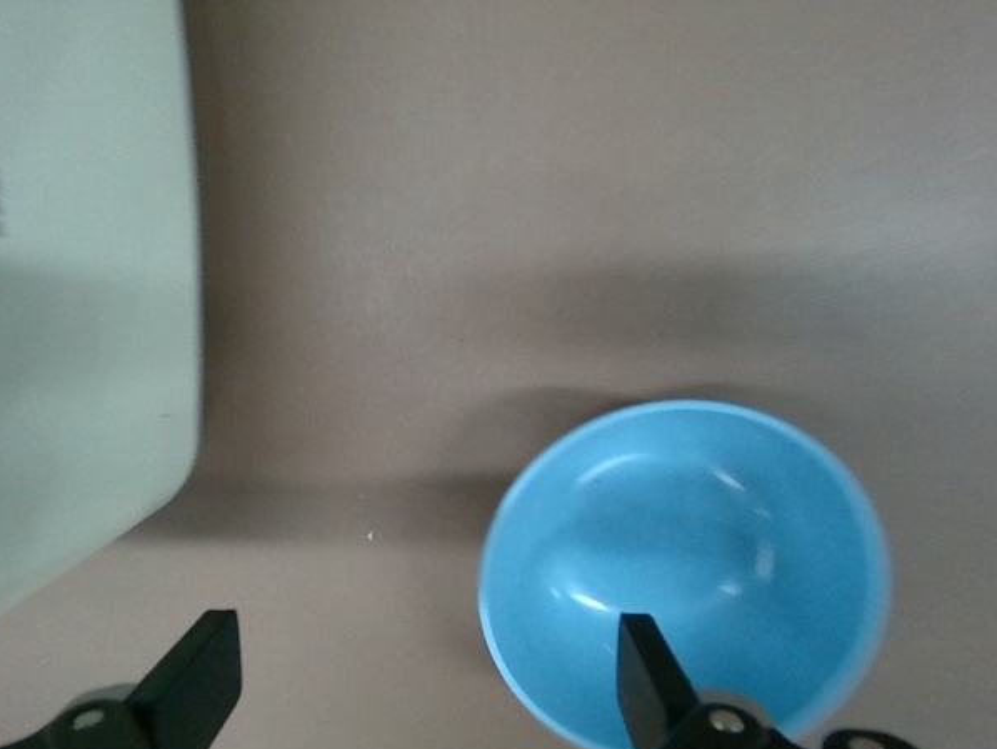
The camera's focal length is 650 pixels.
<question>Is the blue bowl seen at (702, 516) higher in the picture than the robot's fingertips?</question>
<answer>Yes.</answer>
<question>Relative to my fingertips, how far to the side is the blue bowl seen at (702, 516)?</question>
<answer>10.4 centimeters to the right, approximately.</answer>
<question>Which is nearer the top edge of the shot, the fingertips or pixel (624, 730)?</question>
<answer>The fingertips are closer to the top edge than pixel (624, 730).</answer>
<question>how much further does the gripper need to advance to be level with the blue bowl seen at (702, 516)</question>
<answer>Approximately 9.5 centimeters.</answer>
